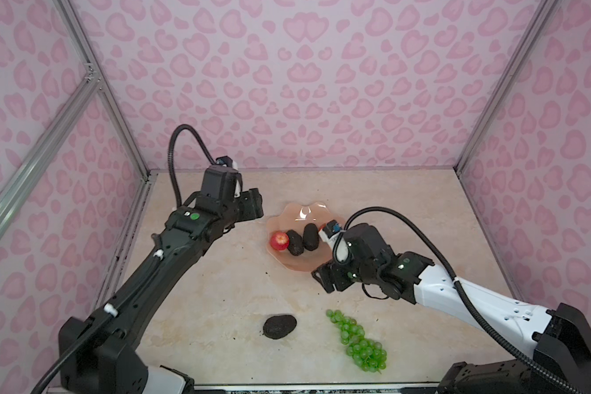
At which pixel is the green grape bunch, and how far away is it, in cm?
(370, 355), 78.6 cm
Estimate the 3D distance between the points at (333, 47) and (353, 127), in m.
0.284
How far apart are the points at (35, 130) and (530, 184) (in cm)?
128.1
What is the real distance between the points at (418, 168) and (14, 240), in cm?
123.0
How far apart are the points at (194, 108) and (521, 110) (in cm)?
98.1
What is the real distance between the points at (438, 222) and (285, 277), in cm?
53.8
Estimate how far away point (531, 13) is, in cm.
85.4
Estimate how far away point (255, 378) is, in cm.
79.5
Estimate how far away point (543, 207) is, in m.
0.888
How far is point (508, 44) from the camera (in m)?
0.917
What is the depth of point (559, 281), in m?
0.840
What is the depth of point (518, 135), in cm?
97.7
